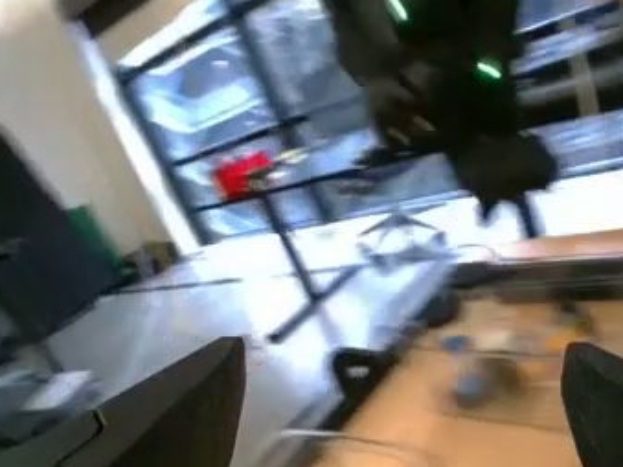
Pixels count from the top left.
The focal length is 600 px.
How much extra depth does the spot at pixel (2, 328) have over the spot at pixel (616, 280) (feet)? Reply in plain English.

Close to 9.9 ft.

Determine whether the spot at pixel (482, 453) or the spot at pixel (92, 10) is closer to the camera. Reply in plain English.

Looks like the spot at pixel (482, 453).

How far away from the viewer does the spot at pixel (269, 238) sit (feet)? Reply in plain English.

About 16.8 ft from the camera.

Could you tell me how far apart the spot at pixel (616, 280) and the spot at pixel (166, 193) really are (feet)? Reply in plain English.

~17.5 ft

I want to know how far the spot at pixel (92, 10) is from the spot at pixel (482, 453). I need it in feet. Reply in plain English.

About 17.7 ft, straight-line.

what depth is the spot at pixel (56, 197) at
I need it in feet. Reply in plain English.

Around 17.3 ft.

